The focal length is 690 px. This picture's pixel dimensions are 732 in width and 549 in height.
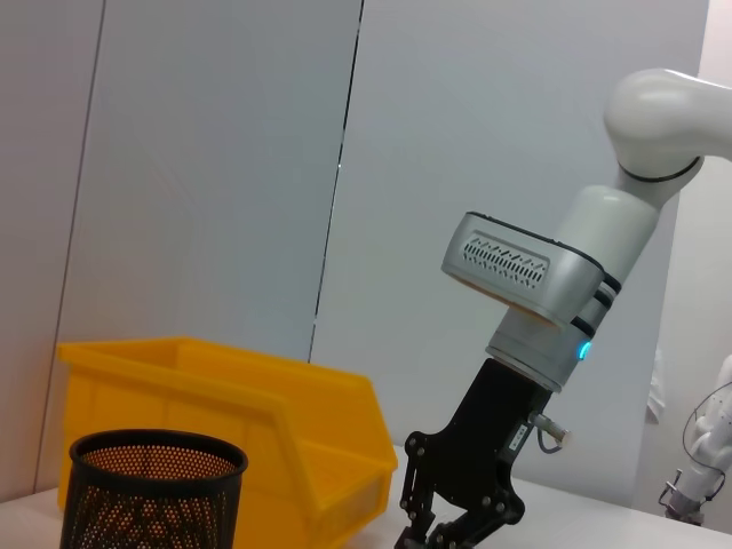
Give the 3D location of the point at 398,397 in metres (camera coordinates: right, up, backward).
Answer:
(0.049, -0.146, -0.850)

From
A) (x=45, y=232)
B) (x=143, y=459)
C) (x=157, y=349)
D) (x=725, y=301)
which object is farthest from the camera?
(x=725, y=301)

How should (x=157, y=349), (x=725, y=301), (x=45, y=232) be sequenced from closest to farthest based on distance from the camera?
(x=45, y=232)
(x=157, y=349)
(x=725, y=301)

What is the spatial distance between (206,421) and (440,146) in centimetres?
50.9

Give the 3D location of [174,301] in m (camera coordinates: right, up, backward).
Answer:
(-0.170, -0.022, -0.647)

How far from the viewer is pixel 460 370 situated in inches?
32.42

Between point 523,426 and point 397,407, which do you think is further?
point 397,407

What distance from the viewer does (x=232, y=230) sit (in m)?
0.712

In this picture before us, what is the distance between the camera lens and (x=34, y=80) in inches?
19.18

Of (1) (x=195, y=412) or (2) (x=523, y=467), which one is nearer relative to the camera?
(1) (x=195, y=412)

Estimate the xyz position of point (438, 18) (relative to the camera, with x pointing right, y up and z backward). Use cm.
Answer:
(9.8, 31.6, -85.4)

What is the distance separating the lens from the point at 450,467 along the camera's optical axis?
1.482 ft

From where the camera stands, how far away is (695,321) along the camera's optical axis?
7.165ft

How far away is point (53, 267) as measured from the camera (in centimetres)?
52.1

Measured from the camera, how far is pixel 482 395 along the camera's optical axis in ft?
1.480

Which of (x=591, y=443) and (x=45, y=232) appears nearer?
(x=45, y=232)

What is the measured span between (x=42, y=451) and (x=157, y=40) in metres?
0.342

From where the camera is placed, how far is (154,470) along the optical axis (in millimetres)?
373

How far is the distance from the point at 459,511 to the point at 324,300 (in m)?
0.341

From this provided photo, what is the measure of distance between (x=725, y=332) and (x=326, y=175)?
1755mm

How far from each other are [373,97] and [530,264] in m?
0.507

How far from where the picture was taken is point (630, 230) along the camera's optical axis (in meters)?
0.449

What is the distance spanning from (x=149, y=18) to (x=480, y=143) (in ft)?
1.338
